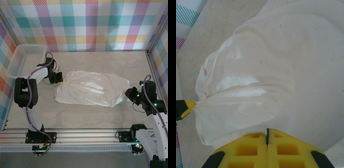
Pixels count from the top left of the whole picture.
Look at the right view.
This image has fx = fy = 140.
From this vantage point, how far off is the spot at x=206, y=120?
Approx. 48.1 cm
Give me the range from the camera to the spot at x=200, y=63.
Approx. 57.6 cm
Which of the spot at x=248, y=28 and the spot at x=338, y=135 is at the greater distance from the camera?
The spot at x=248, y=28
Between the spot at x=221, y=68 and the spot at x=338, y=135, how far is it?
Approx. 34.0 cm
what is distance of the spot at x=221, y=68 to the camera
Approx. 41.8 cm
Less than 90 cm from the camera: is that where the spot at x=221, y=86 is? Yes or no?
Yes
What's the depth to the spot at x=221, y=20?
Approx. 47.5 cm
